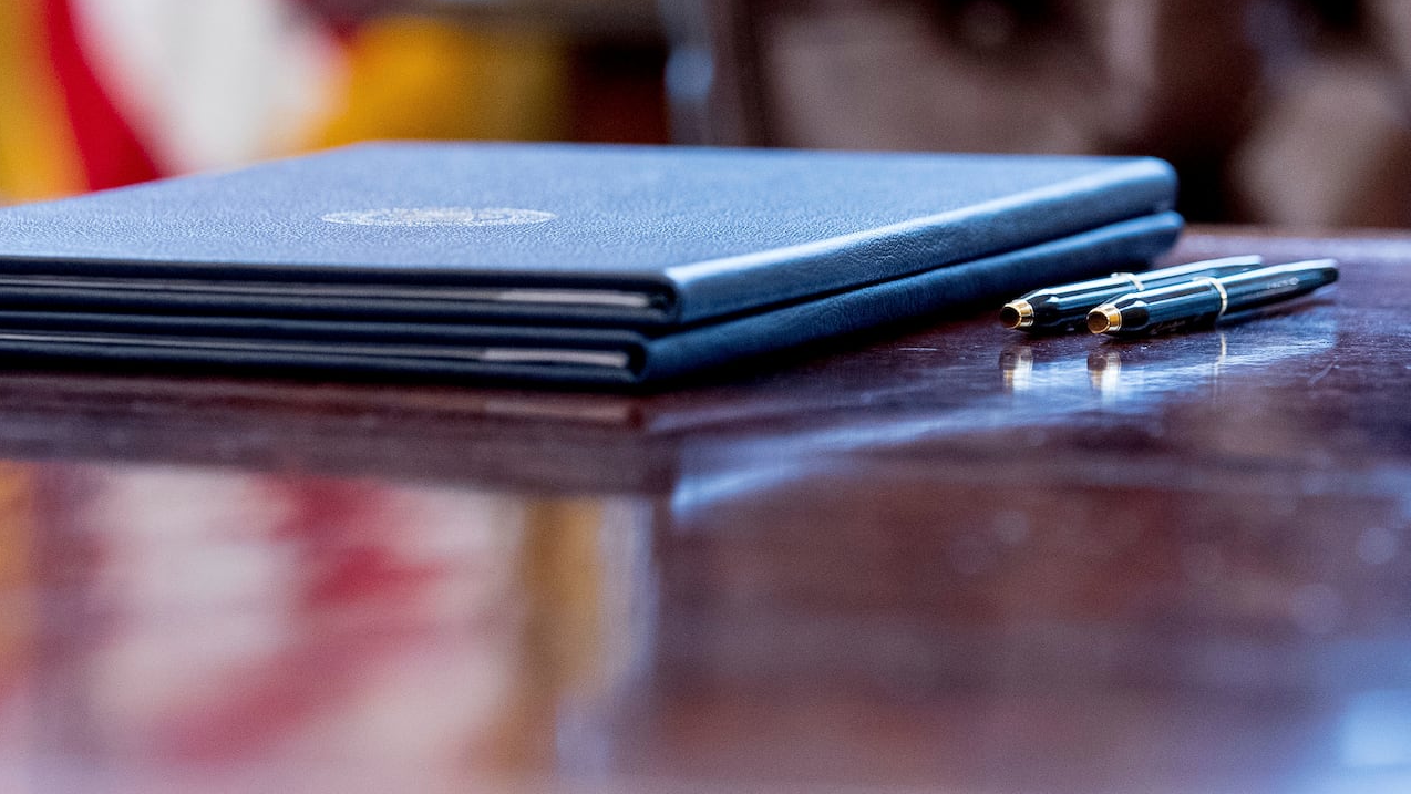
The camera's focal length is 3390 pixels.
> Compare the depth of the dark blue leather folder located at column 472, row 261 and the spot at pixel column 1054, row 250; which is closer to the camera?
the dark blue leather folder located at column 472, row 261
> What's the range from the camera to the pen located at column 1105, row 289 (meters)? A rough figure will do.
approximately 0.92 metres
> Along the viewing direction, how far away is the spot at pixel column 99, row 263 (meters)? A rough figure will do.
approximately 0.82 metres
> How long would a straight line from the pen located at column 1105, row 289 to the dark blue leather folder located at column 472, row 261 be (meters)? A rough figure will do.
approximately 0.21 metres
